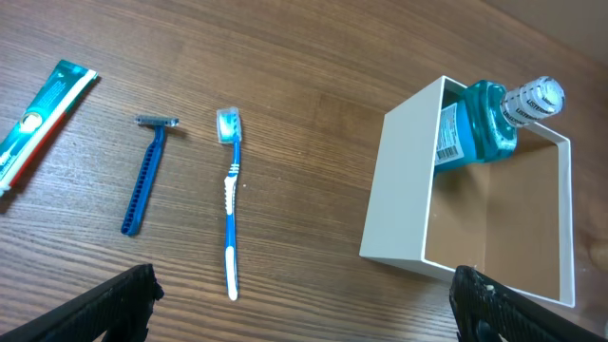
Distance from the jaw tips to the teal toothpaste tube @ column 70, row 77 along the approach axis? Answer: 21.7 centimeters.
Gripper pointing at the blue-and-white toothbrush @ column 229, row 120 with under 4 centimeters of offset from its axis? Answer: No.
sideways + vertical offset from gripper axis to the teal toothpaste tube Answer: 21.3 centimeters to the left, 2.7 centimeters up.
Would moving the gripper 10 centimeters in its pointing direction leave it still before the blue-and-white toothbrush @ column 229, row 120? Answer: Yes.
How far in the gripper's pointing direction does the bottle lie beyond the fingertips? Answer: 19.8 centimeters.
quick check: the bottle left or right of the tool tip Answer: Right.
How long is a straight line from the fingertips to the blue razor @ column 134, row 217? Answer: 22.9 centimeters.
